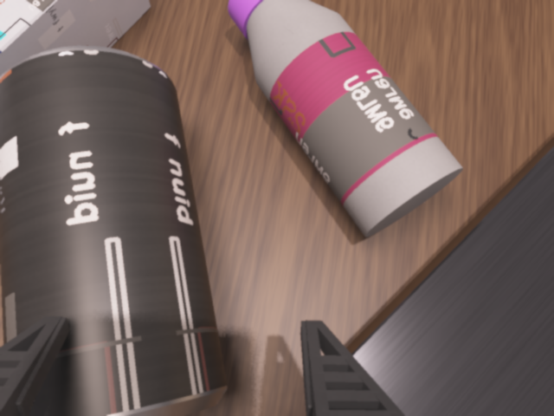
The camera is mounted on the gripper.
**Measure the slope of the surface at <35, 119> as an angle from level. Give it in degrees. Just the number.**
15

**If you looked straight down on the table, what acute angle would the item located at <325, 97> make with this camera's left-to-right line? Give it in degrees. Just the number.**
57

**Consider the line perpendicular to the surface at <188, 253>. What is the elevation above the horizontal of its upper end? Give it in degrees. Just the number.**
27

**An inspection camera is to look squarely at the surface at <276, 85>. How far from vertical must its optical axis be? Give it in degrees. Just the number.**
66

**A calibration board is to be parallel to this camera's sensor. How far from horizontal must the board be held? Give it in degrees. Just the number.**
18

